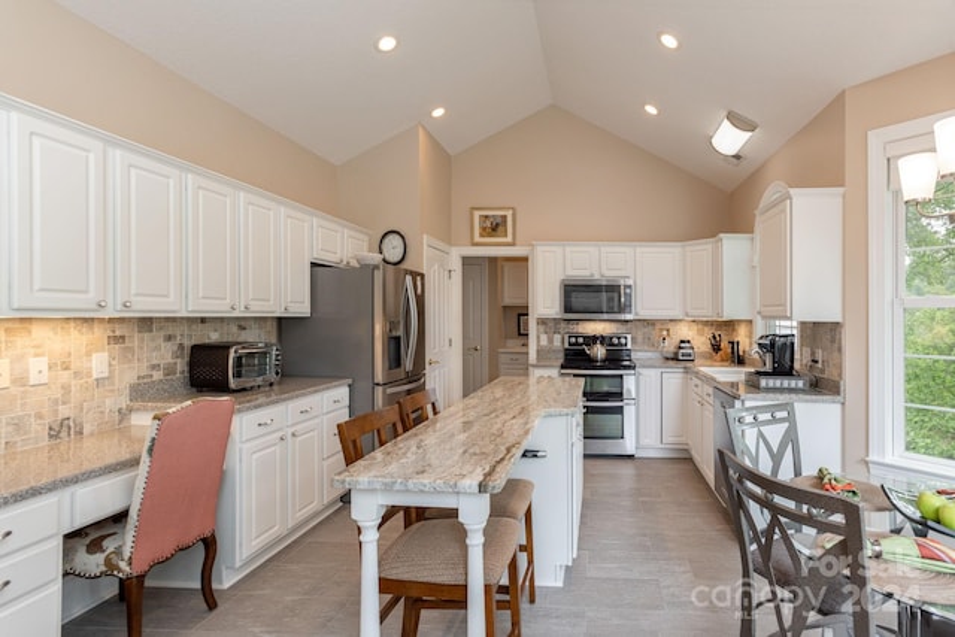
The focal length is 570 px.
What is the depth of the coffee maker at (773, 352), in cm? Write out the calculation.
Opposite edges: (775, 333), (775, 374)
Physical size ≈ 27.9 cm
Apparent size = 374 - 333 = 41 px
Distance from the camera = focal length * physical size / apparent size = 570 * 27.9 / 41 = 387.9 cm
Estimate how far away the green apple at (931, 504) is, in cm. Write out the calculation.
Opposite edges: (919, 491), (946, 502)
Physical size ≈ 8.6 cm
Apparent size = sqrt((946 - 919)^2 + (502 - 491)^2) = 29 px
Distance from the camera = focal length * physical size / apparent size = 570 * 8.6 / 29 = 169.0 cm
